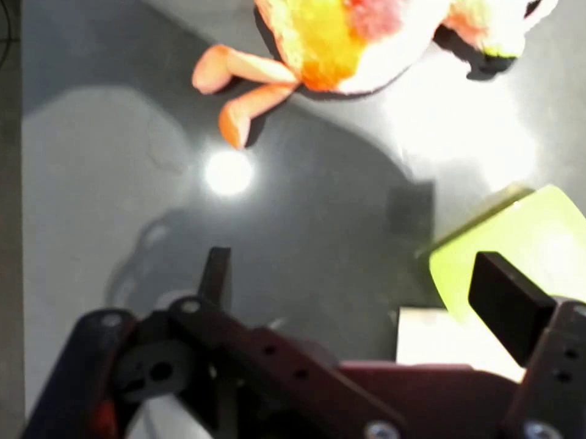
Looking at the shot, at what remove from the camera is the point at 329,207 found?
0.336 meters

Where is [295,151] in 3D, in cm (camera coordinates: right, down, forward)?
(0.1, -5.1, 33.4)

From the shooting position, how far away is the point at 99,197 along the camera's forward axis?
369 mm

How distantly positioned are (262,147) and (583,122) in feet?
0.705

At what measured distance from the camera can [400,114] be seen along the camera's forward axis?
318 mm

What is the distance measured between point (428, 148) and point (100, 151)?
25.8cm

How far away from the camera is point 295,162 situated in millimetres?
335

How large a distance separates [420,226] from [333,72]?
0.129m

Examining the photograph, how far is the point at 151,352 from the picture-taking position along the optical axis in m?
0.109

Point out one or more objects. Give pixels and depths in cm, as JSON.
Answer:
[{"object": "counter", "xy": [75, 214], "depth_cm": 37.5}, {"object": "yellow cup", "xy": [569, 244], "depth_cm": 25.3}]

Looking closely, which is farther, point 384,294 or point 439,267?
point 384,294

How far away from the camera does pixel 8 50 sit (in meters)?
1.387

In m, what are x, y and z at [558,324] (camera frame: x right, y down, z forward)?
(0.064, 0.025, 0.111)

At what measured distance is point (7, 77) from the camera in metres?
1.403

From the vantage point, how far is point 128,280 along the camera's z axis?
14.76 inches

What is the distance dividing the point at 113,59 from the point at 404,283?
0.935ft

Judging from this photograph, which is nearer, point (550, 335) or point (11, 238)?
point (550, 335)

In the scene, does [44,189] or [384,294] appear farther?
[44,189]
